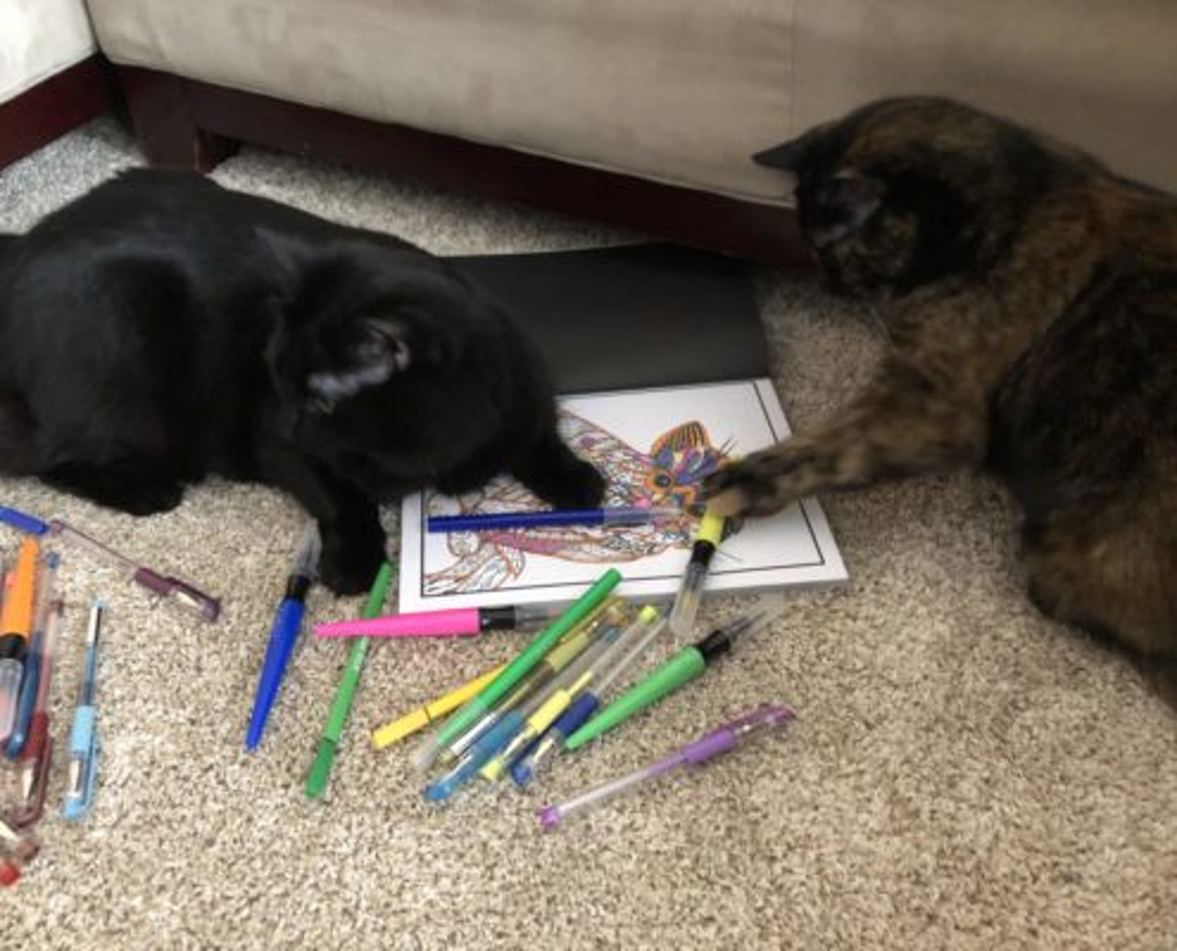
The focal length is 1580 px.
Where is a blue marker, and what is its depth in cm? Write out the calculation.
Position in the image: (550, 519)
Endpoints: (426, 524), (685, 514)
Size in the image = √((685 − 426)² + (524 − 514)²) = 259 px
Physical size ≈ 15.7 cm
Depth = focal length × physical size / size in the image = 1580 × 15.7 / 259 = 95.8 cm
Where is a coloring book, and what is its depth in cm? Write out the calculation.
Position in the image: (633, 471)
Endpoints: (400, 562), (814, 500)
Size in the image = √((814 − 400)² + (562 − 500)²) = 419 px
Physical size ≈ 25.2 cm
Depth = focal length × physical size / size in the image = 1580 × 25.2 / 419 = 95.0 cm
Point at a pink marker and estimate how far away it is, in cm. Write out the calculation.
Position in the image: (443, 621)
Endpoints: (315, 631), (564, 609)
Size in the image = √((564 − 315)² + (631 − 609)²) = 250 px
Physical size ≈ 14.3 cm
Depth = focal length × physical size / size in the image = 1580 × 14.3 / 250 = 90.4 cm
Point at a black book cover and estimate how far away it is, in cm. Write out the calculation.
Position in the image: (631, 315)
Endpoints: (450, 260), (764, 338)
Size in the image = √((764 − 450)² + (338 − 260)²) = 324 px
Physical size ≈ 23.2 cm
Depth = focal length × physical size / size in the image = 1580 × 23.2 / 324 = 113.1 cm
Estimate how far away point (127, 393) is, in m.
0.970
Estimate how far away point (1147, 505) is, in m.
0.843
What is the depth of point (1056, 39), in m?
0.935
